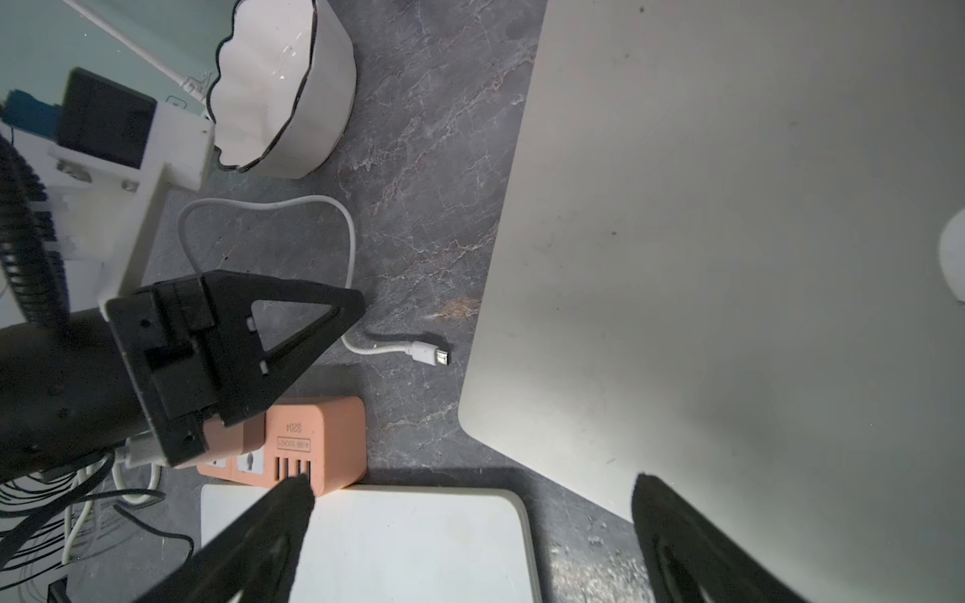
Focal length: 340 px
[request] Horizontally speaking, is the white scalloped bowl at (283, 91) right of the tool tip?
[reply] No.
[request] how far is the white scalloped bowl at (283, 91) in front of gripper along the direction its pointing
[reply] 26.8 cm.
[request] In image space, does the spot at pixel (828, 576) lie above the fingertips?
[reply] No.
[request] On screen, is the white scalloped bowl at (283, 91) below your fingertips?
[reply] No.
